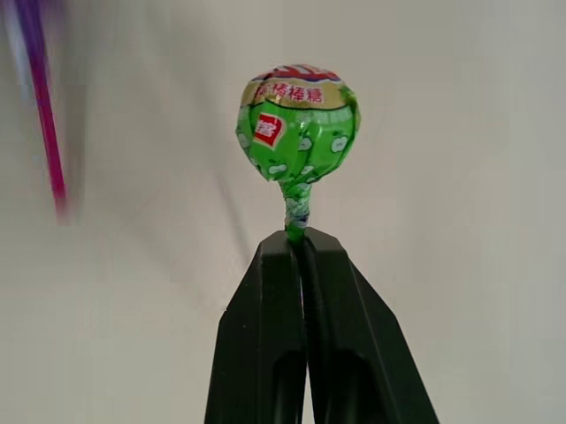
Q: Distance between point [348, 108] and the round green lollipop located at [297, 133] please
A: 15 millimetres.
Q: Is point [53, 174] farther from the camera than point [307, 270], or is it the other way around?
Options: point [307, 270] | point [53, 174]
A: point [53, 174]
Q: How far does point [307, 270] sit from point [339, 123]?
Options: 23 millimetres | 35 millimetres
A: 35 millimetres
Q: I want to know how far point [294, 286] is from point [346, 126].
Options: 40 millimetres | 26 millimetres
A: 40 millimetres
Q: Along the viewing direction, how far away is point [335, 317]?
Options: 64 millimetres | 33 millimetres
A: 64 millimetres
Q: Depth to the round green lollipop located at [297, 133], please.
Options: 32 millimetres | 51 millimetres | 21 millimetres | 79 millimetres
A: 79 millimetres
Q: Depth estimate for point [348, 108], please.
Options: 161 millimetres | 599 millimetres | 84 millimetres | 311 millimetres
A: 84 millimetres
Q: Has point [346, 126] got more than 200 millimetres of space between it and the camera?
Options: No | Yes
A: No
